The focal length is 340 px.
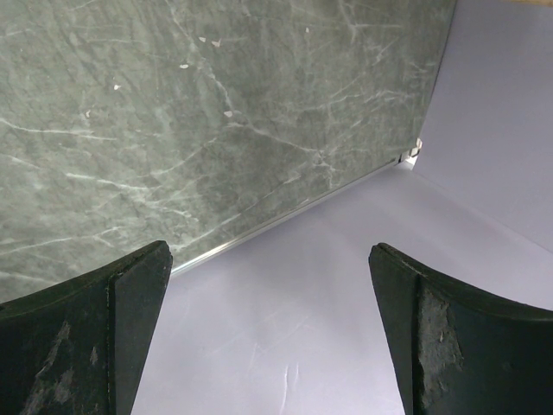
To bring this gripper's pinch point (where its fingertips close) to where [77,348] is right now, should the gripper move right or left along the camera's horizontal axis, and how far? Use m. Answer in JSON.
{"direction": "left", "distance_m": 0.045}

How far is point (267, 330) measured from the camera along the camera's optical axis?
1.527 feet

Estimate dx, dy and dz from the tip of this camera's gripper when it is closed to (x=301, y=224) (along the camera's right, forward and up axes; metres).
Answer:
(0.035, 0.456, -0.017)

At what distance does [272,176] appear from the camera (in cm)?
49.2

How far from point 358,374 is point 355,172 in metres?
0.329

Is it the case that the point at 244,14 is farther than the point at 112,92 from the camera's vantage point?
Yes

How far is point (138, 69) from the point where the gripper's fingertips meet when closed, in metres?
0.255

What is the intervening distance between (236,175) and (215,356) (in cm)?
23.8

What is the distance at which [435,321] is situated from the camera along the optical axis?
0.293 ft

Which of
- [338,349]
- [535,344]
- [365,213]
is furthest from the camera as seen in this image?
[365,213]

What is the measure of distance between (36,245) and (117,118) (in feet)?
0.527

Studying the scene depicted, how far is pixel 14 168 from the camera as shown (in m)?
0.300

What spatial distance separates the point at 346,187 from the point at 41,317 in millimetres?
601

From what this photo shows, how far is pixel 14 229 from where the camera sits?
328mm

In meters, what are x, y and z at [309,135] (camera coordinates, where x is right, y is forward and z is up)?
(0.038, 0.489, 0.100)

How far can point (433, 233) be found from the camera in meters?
0.589

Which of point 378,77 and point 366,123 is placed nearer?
point 378,77

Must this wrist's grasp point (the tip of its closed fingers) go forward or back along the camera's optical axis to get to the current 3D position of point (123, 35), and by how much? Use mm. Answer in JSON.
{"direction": "forward", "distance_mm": 143}

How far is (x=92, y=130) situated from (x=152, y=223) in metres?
0.136

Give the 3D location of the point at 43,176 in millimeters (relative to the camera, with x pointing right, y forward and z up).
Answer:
(-226, 318, 27)

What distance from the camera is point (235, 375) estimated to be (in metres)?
0.424

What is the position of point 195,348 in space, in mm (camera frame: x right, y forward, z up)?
(-116, 449, -191)

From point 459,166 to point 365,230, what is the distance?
225 millimetres

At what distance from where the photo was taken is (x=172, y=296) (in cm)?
50.3

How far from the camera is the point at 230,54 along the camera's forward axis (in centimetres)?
35.6

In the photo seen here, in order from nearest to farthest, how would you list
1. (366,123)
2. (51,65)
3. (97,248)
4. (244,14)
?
(51,65)
(244,14)
(97,248)
(366,123)
